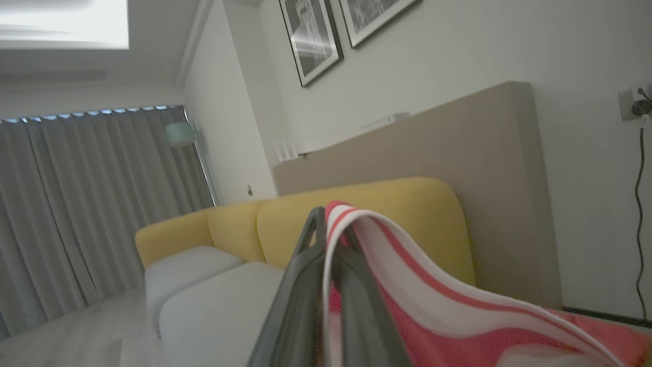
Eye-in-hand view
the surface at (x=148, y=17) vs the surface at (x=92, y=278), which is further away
Probably the surface at (x=92, y=278).

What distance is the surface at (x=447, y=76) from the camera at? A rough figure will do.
About 1.0 metres.

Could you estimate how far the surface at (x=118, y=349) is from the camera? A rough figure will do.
About 1.5 metres from the camera.

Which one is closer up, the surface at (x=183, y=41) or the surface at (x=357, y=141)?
Pretty sure it's the surface at (x=357, y=141).

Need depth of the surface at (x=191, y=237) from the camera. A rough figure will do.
Depth: 2.4 metres.

